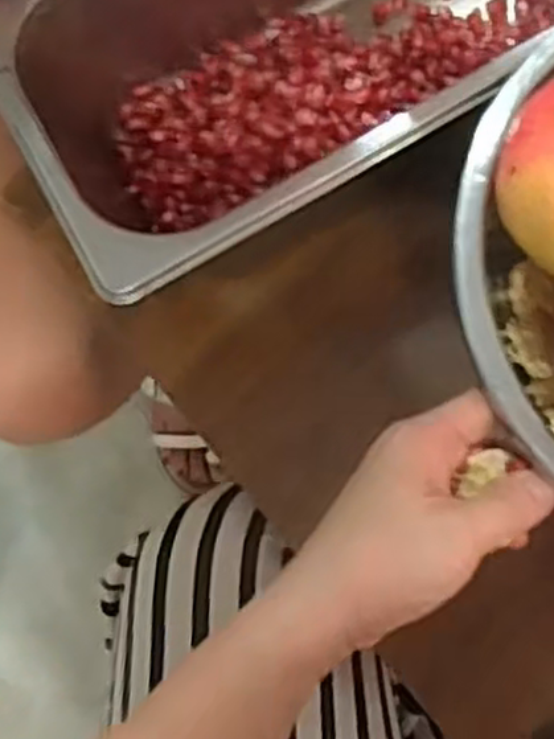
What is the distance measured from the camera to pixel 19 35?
44.9 cm

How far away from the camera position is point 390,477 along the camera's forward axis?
34.1cm

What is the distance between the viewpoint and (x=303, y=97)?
19.94 inches

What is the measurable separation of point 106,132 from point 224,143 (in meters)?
0.076

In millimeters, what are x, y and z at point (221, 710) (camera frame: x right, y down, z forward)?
(-16, 113, 324)

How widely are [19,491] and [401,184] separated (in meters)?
0.623

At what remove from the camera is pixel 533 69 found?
385 millimetres

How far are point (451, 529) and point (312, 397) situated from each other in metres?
0.166

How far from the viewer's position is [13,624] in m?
0.990

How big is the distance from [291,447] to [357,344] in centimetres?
6.3

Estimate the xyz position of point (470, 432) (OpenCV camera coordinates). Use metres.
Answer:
(0.077, 0.025, 0.365)

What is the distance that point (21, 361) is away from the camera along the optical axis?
0.567 m

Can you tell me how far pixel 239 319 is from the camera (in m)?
0.482

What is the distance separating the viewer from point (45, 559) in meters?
0.980

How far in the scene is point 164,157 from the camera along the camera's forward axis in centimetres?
52.0

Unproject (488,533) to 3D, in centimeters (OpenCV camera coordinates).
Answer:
(7.8, 6.0, 33.9)
